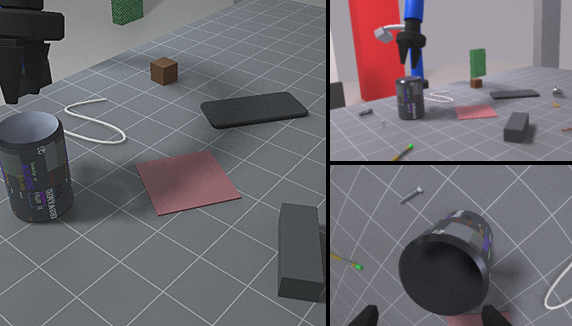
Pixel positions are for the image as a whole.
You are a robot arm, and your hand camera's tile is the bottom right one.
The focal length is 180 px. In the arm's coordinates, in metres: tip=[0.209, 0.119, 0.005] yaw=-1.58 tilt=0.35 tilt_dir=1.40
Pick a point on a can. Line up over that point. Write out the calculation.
Can: pixel (449, 265)
Spot straight below the gripper: (444, 284)
Offset right in the image ≈ 0.003 m
Offset up in the image ≈ 0.017 m
Image right, in the arm's axes = (cos(yaw), sin(yaw)) = (cos(-1.58), sin(-1.58)) = (-0.009, -1.000)
Image up, in the arm's axes = (-sin(yaw), cos(yaw)) = (1.000, -0.009)
Move = offset right × image right + offset up × image up = 0.003 × (-0.009, -1.000) + 0.017 × (1.000, -0.009) = (0.017, -0.003) m
Target = tip + move = (0.209, 0.119) + (0.017, -0.003) = (0.226, 0.116) m
Distance to move = √(0.017² + (-0.003)²) = 0.017 m
Lined up before moving (within 0.02 m)? 0.017 < 0.02, so yes
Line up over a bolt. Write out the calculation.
Bolt: pixel (411, 195)
Spot straight below the gripper: (444, 284)
Offset right in the image ≈ -0.075 m
Offset up in the image ≈ 0.053 m
Image right, in the arm's axes = (cos(yaw), sin(yaw)) = (cos(-1.58), sin(-1.58)) = (-0.009, -1.000)
Image up, in the arm's axes = (-sin(yaw), cos(yaw)) = (1.000, -0.009)
Move = offset right × image right + offset up × image up = -0.075 × (-0.009, -1.000) + 0.053 × (1.000, -0.009) = (0.054, 0.075) m
Target = tip + move = (0.209, 0.119) + (0.054, 0.075) = (0.263, 0.194) m
Distance to move = √(0.054² + 0.075²) = 0.092 m
Lined up before moving (within 0.02 m)? 0.092 ≥ 0.02, so no
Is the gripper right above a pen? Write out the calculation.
Pen: pixel (342, 259)
Spot straight below the gripper: (444, 284)
Offset right in the image ≈ -0.231 m
Offset up in the image ≈ -0.066 m (measured in the arm's xy plane; from this camera angle, the point appears above the landing spot)
Image right, in the arm's axes = (cos(yaw), sin(yaw)) = (cos(-1.58), sin(-1.58)) = (-0.009, -1.000)
Image up, in the arm's axes = (-sin(yaw), cos(yaw)) = (1.000, -0.009)
Move = offset right × image right + offset up × image up = -0.231 × (-0.009, -1.000) + (-0.066) × (1.000, -0.009) = (-0.064, 0.232) m
Target = tip + move = (0.209, 0.119) + (-0.064, 0.232) = (0.145, 0.351) m
Distance to move = √((-0.064)² + 0.232²) = 0.241 m
Lined up (within 0.02 m)? 0.241 ≥ 0.02, so no
